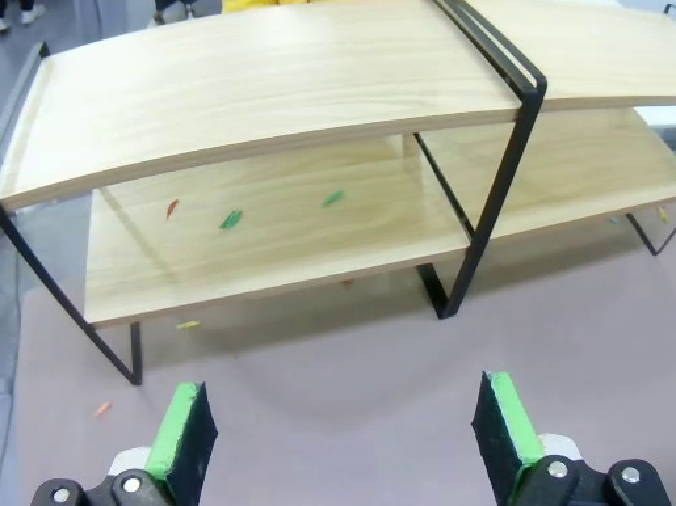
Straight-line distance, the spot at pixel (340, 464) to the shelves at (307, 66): 41 cm.
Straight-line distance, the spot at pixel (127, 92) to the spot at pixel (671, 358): 75 cm.
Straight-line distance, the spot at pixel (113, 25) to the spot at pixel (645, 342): 280 cm.
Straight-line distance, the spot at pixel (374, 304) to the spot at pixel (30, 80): 48 cm.
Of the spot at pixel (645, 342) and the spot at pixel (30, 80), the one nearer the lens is the spot at pixel (30, 80).
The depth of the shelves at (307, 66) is 35 cm.
